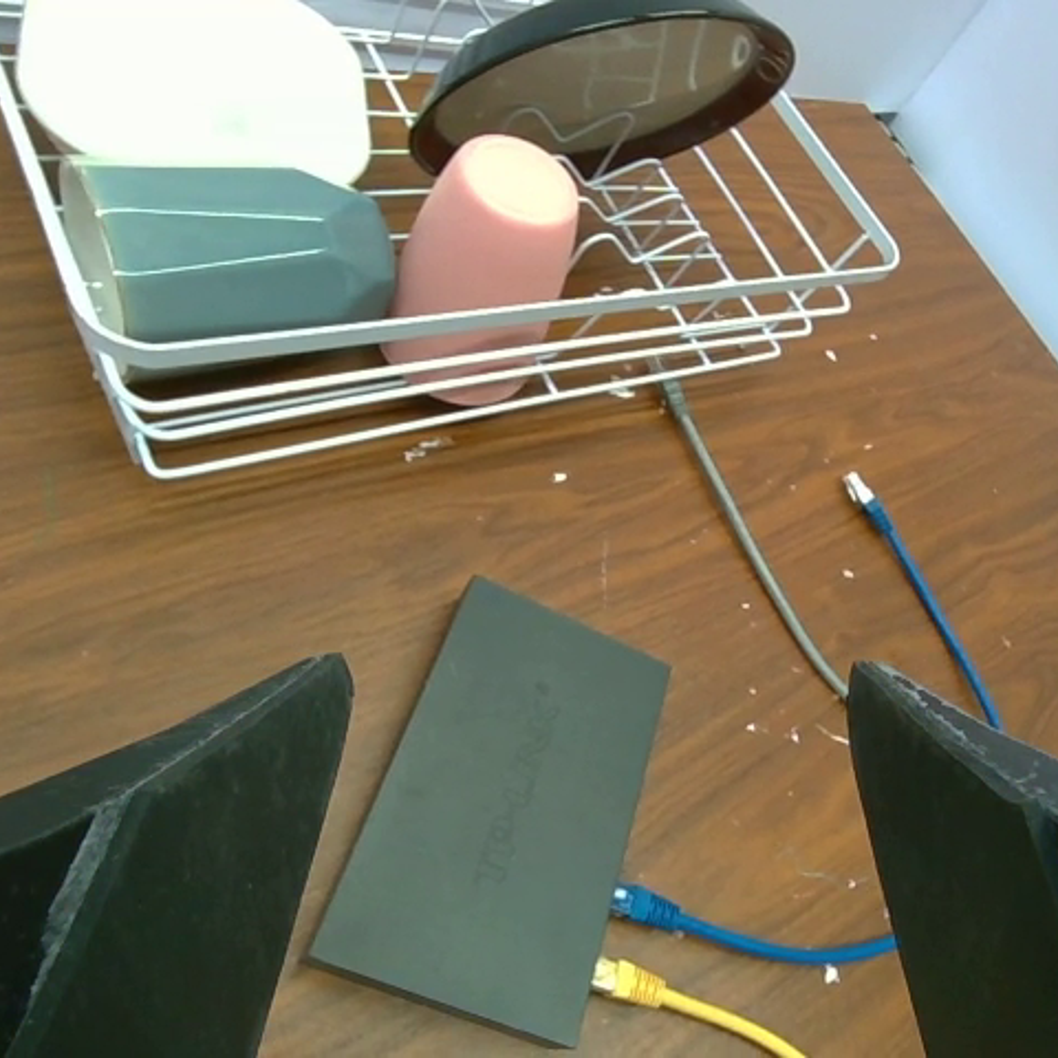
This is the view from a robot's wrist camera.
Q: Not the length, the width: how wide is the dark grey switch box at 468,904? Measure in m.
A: 0.097 metres
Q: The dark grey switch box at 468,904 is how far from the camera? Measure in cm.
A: 30.7 centimetres
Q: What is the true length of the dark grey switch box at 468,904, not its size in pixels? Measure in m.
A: 0.156 metres
